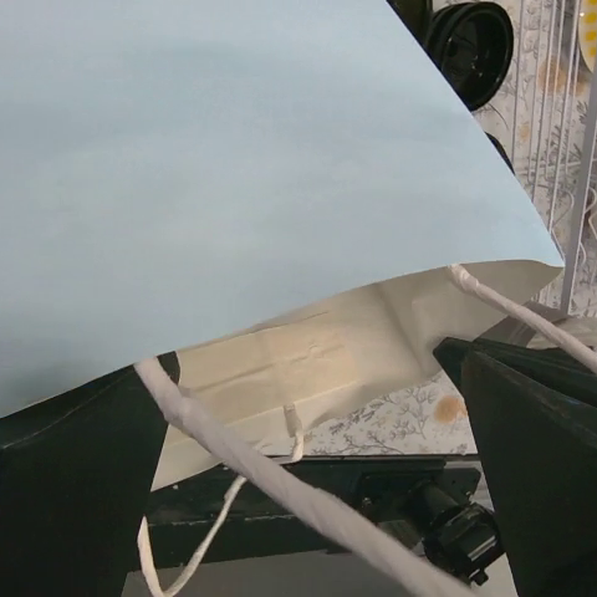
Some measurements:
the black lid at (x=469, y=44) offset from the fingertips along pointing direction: 381 millimetres.
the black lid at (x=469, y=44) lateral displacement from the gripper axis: Right: 133 millimetres.
